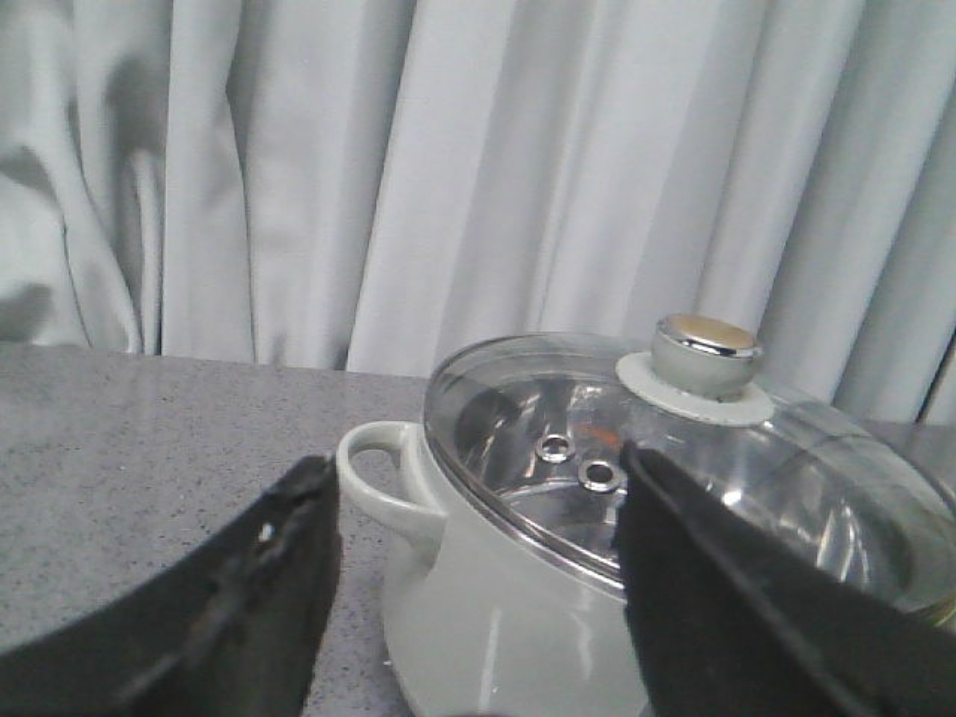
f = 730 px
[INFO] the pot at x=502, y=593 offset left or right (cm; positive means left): -1.1
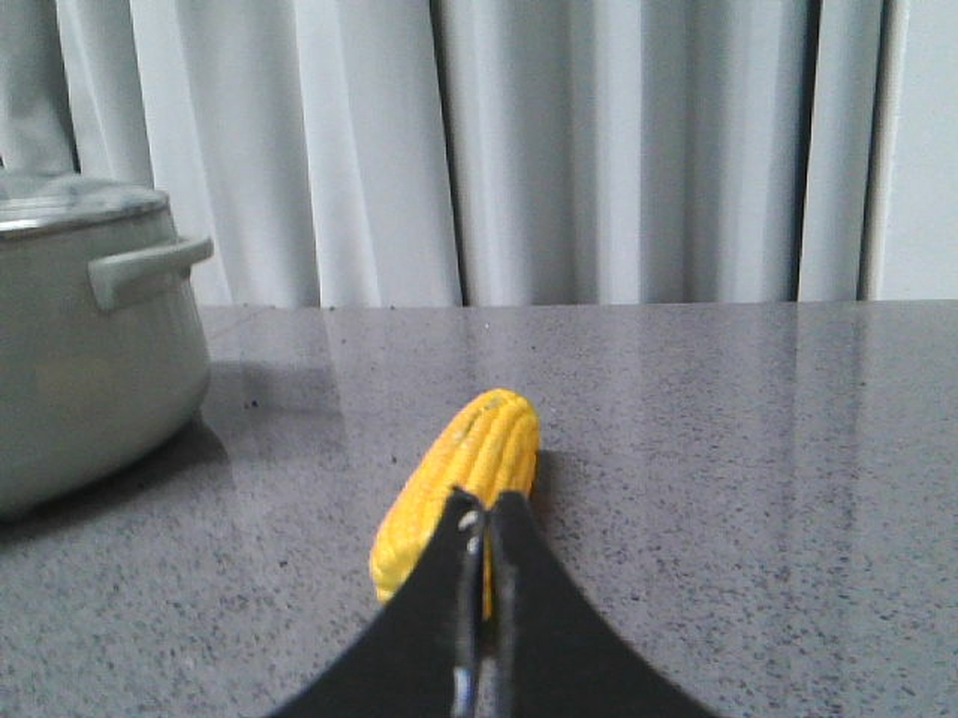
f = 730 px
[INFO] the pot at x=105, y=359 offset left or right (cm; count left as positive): +18.7
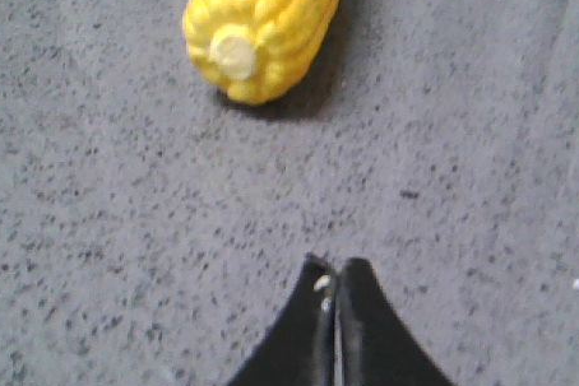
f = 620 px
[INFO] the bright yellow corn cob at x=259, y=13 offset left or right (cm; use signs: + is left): +2.5
